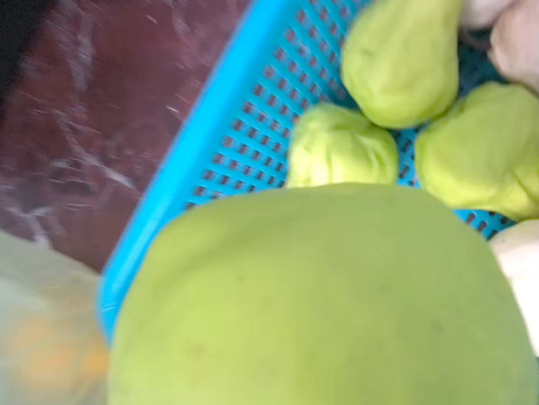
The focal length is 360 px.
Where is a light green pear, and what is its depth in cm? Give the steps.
Pixel: (400, 66)
Edges: (353, 23), (457, 32)
Size in pixels = √((457 − 353)² + (32 − 23)²) = 104 px
Real size ≈ 5.8 cm
Distance = focal length × real size ÷ size in pixels = 360 × 5.8 ÷ 104 = 20.1 cm
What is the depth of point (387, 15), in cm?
19.8
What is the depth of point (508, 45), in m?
0.204
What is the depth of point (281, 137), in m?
0.236
